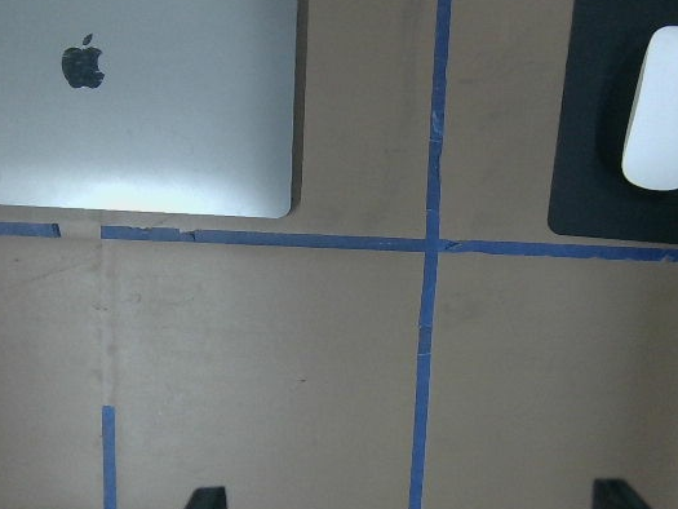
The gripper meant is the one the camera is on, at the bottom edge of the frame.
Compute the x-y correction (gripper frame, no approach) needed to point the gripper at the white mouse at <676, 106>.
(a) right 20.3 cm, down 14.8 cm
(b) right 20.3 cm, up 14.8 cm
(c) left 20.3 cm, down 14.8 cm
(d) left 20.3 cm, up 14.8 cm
b
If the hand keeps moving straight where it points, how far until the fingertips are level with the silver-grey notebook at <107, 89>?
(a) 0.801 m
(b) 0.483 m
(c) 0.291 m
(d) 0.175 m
c
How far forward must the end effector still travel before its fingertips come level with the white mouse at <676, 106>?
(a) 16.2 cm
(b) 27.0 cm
b
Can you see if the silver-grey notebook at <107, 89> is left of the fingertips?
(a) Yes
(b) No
a
